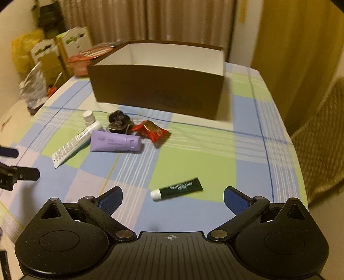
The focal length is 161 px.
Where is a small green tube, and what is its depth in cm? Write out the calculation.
Pixel: (177, 188)
Endpoints: (150, 196), (200, 183)
Size in pixels = sqrt((200 - 150)**2 + (196 - 183)**2) = 52 px
Actual size ~ 8.3 cm
Depth = focal length * actual size / size in pixels = 161 * 8.3 / 52 = 25.7 cm
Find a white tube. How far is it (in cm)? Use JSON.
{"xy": [74, 143], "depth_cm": 29.5}
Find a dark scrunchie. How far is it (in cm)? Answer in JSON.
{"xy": [119, 121], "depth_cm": 32.9}
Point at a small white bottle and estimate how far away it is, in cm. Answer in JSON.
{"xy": [88, 117], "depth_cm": 31.5}
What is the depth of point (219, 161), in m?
0.292
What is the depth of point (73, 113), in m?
0.394
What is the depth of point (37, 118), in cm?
38.8
